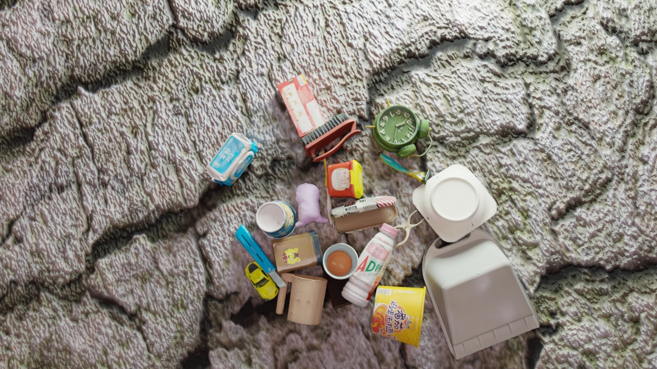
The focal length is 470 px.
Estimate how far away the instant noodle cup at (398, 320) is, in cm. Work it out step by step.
Edge pixels: (416, 287), (416, 348)
Real span parallel to the image plane ≈ 13.8 cm
Span in pixels = 348 − 287 = 61 px
Depth = focal length × real span ÷ span in pixels = 470 × 13.8 ÷ 61 = 106.3 cm
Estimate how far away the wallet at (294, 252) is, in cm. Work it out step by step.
Edge pixels: (274, 257), (320, 246)
Real span parallel to the image plane ≈ 11.5 cm
Span in pixels = √((320 − 274)² + (257 − 246)²) = 47 px
Depth = focal length × real span ÷ span in pixels = 470 × 11.5 ÷ 47 = 115.0 cm
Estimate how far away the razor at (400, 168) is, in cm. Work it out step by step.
Edge pixels: (379, 156), (429, 175)
Real span parallel to the image plane ≈ 13.1 cm
Span in pixels = √((429 − 379)² + (175 − 156)²) = 53 px
Depth = focal length × real span ÷ span in pixels = 470 × 13.1 ÷ 53 = 116.2 cm
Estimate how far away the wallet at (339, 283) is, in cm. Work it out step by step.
Edge pixels: (341, 243), (335, 308)
Real span parallel to the image plane ≈ 16.0 cm
Span in pixels = √((341 − 335)² + (308 − 243)²) = 65 px
Depth = focal length × real span ÷ span in pixels = 470 × 16.0 ÷ 65 = 115.7 cm
